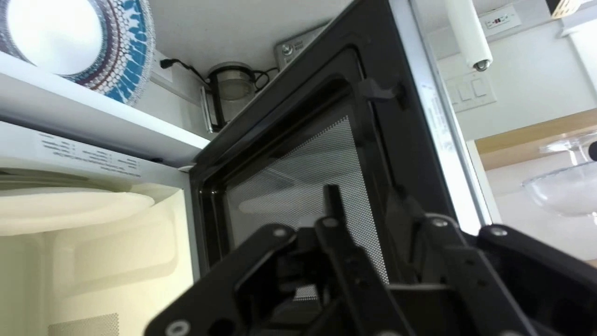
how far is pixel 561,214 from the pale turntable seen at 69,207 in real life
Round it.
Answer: about 108 centimetres
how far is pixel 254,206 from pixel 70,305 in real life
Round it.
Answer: about 34 centimetres
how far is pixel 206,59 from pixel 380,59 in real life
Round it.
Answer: about 102 centimetres
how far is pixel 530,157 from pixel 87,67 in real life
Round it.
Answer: about 110 centimetres
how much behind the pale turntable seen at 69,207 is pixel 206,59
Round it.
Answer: about 74 centimetres
